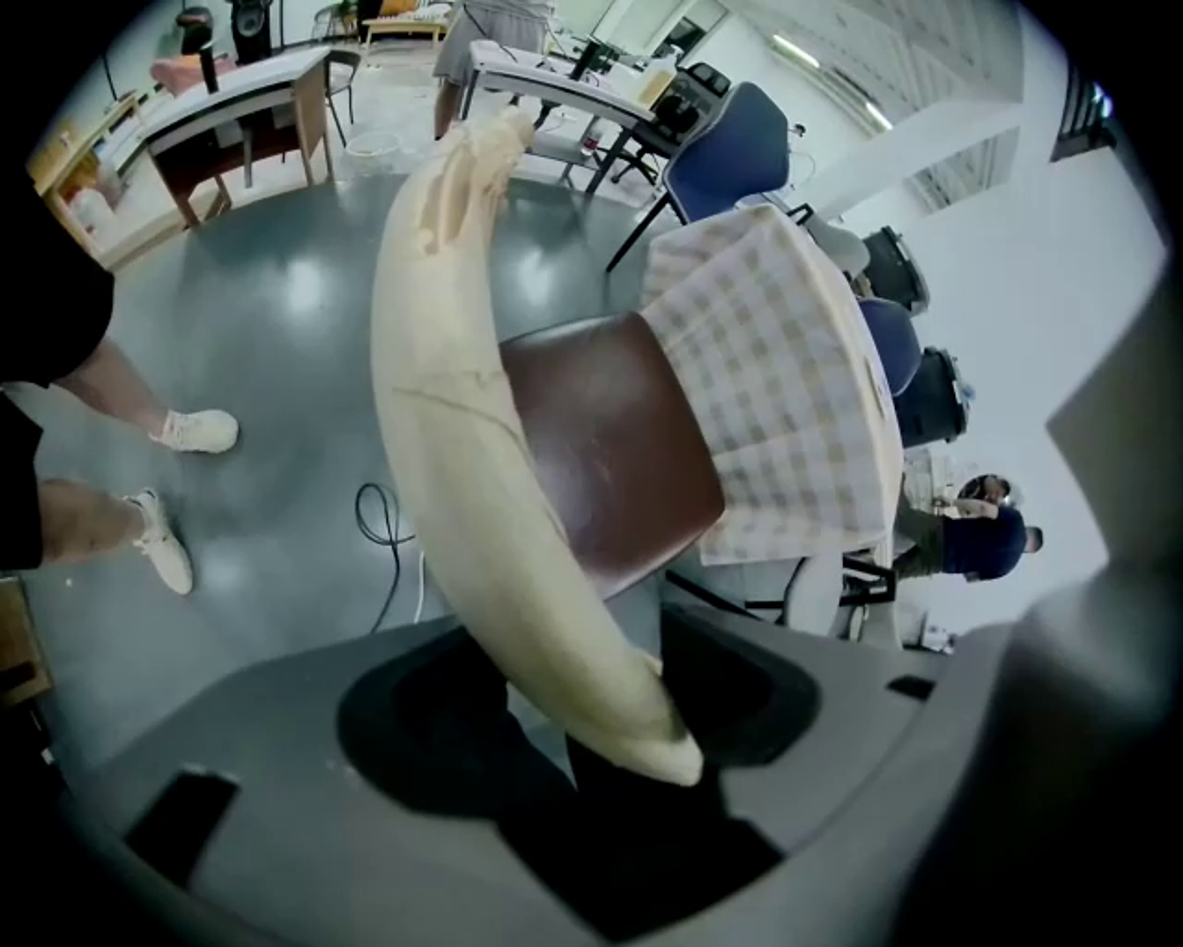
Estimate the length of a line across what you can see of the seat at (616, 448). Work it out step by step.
Actual size ≈ 37.3 cm
Edges: (563, 325), (666, 561)
Apparent size = √((666 − 563)² + (561 − 325)²) = 257 px
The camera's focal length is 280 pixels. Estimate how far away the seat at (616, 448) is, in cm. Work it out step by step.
Distance = focal length × actual size ÷ apparent size = 280 × 37.3 ÷ 257 = 40.6 cm
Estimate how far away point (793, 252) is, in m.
0.315
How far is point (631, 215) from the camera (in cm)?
109.4
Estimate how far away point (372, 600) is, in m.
0.535
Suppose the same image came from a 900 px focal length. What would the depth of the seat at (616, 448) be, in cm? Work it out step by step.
Distance = focal length × actual size ÷ apparent size = 900 × 37.3 ÷ 257 = 130.6 cm
